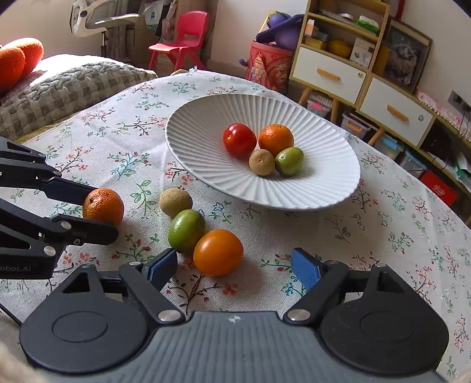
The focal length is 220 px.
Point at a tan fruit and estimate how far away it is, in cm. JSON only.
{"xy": [176, 202], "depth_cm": 16.8}
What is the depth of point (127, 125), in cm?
26.4
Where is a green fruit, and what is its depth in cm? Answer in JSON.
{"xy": [289, 161], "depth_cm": 21.4}
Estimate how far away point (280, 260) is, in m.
0.17
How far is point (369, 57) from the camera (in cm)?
77.6
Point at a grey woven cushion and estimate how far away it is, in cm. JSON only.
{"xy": [68, 88], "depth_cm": 27.6}
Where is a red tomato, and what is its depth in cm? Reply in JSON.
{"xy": [239, 140], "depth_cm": 22.1}
